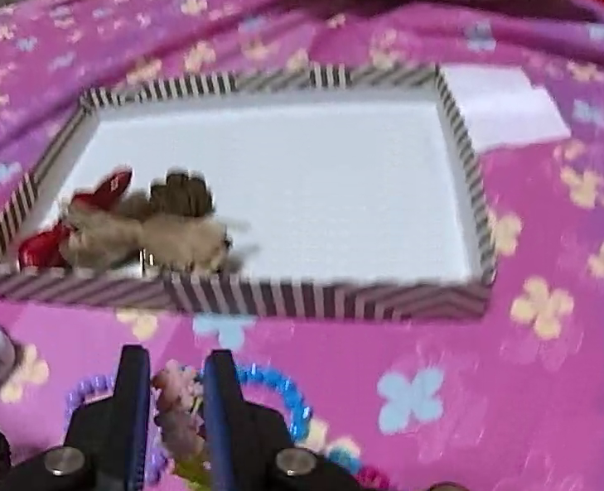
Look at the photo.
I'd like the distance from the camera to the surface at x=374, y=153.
It's 38.7 cm away.

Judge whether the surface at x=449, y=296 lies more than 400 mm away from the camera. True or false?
False.

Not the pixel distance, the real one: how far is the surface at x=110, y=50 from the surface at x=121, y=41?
Roughly 2.6 cm in a straight line.

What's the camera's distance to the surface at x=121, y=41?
I'd say 62.5 cm.

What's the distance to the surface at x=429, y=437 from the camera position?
Its depth is about 23.6 cm.

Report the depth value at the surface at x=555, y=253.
Close to 30.6 cm.

